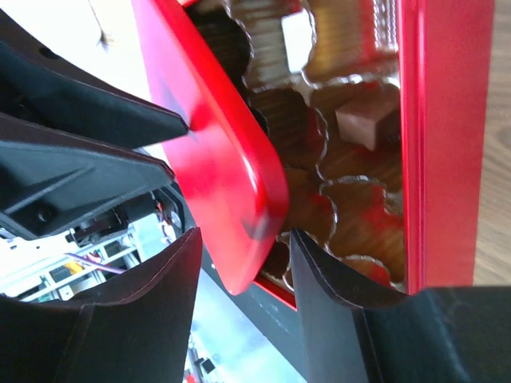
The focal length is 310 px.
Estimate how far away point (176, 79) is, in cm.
16.5
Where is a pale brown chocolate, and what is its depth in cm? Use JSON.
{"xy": [368, 120], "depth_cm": 12.4}
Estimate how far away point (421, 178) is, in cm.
10.1
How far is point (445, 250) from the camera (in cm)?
12.5
